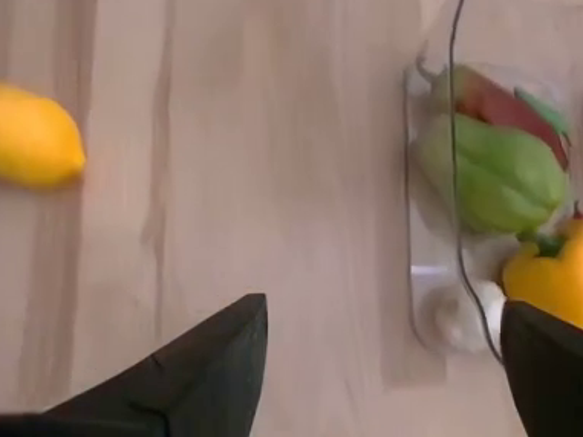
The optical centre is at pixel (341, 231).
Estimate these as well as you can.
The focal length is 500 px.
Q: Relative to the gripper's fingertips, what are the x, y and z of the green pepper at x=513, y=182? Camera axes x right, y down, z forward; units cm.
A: (9.8, -5.1, 20.8)
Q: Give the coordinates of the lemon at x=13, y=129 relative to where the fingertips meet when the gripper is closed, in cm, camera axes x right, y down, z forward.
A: (-17.9, -7.1, 14.1)
